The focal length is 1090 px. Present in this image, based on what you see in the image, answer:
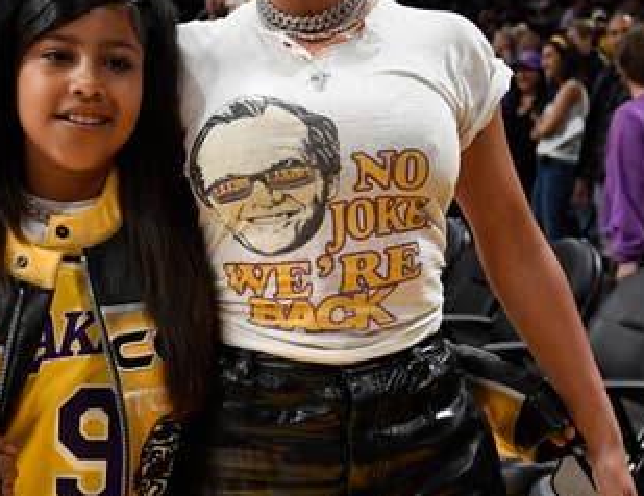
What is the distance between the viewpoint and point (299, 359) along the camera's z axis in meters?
1.22

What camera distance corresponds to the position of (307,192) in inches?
47.9

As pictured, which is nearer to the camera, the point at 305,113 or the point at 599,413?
the point at 305,113

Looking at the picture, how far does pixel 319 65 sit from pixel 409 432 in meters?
0.43

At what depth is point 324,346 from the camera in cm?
122

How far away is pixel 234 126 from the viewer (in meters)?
1.24

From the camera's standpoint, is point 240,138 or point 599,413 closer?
point 240,138

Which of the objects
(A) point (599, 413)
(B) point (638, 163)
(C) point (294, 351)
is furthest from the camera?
(B) point (638, 163)

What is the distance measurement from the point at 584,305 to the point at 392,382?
222 centimetres

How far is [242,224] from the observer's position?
125 centimetres

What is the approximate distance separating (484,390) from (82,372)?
20.6 inches

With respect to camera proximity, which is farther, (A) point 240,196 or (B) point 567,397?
(B) point 567,397

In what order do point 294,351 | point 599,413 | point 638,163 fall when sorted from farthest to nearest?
1. point 638,163
2. point 599,413
3. point 294,351

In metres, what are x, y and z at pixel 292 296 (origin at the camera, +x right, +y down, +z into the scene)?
(-0.03, 0.05, 1.22)

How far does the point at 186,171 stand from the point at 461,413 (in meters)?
0.43

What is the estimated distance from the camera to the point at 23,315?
1.24 meters

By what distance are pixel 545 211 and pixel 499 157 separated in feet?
14.5

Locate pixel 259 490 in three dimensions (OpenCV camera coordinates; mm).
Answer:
(-70, 268, 1225)

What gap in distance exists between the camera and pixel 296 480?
1.22 meters

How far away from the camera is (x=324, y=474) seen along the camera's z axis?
122cm

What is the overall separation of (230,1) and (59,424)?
94.9 inches

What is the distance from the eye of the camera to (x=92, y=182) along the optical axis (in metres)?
1.35

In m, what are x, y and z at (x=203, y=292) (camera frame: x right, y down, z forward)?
(-0.14, 0.05, 1.25)
